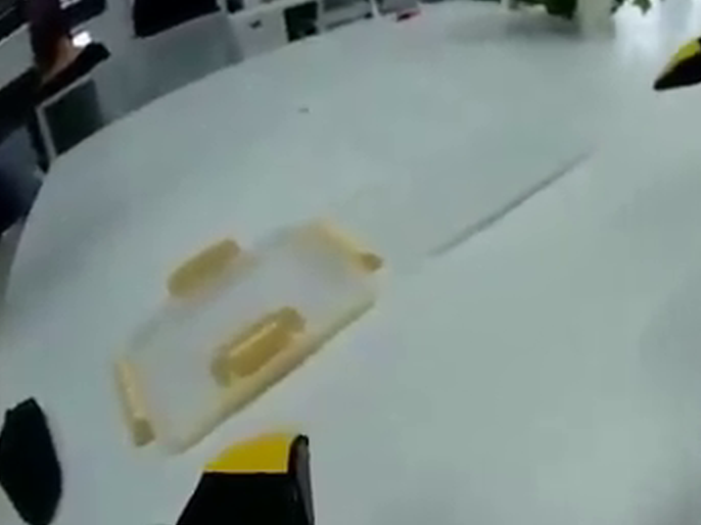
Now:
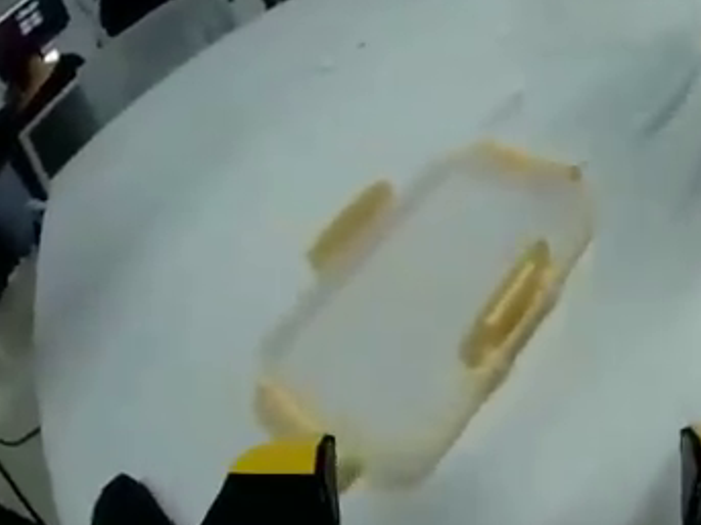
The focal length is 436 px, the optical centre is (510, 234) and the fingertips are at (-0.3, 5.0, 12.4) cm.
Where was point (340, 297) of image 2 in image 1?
[197, 317]
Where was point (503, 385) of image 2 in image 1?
[250, 406]
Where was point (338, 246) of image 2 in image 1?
[195, 280]
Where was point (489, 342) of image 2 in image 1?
[236, 370]
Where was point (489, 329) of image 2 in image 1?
[236, 361]
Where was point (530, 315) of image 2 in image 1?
[281, 360]
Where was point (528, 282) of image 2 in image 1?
[274, 336]
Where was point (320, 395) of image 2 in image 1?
[151, 382]
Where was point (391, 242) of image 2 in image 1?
[239, 285]
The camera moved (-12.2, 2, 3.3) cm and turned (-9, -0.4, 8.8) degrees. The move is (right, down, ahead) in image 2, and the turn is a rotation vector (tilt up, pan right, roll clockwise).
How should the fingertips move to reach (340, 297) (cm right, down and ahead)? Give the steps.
Match in image 1: (197, 317)
Lens distortion: too large to triangulate
Depth by eye ~ 21.2 cm
Right of the camera ~ -8.8 cm
Down from the camera ~ 3.2 cm
From the fingertips = (right, down, depth) - fingertips = (-8.8, 3.2, 21.2) - (-0.3, 5.0, 12.4) = (-8.5, -1.8, 8.8) cm
Between the fingers? no
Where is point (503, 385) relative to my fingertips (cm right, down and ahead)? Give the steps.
Match in image 1: (250, 406)
Lens distortion: too large to triangulate
Depth by eye ~ 17.1 cm
Right of the camera ~ -0.3 cm
Down from the camera ~ 6.2 cm
From the fingertips = (right, down, depth) - fingertips = (-0.3, 6.2, 17.1) - (-0.3, 5.0, 12.4) = (0.0, 1.2, 4.7) cm
Between the fingers? no
